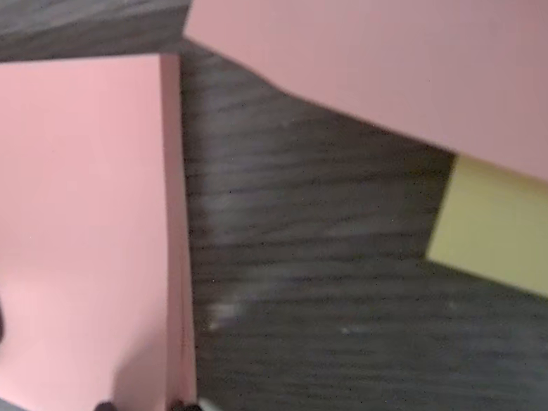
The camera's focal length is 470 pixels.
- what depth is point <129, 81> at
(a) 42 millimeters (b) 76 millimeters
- (b)
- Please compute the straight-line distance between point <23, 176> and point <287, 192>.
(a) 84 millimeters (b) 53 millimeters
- (b)
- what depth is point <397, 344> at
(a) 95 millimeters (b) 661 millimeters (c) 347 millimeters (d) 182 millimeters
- (a)
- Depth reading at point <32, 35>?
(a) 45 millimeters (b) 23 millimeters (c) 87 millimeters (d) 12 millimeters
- (c)
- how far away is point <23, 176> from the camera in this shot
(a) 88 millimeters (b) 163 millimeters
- (a)
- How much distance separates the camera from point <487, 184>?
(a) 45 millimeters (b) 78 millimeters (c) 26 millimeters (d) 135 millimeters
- (b)
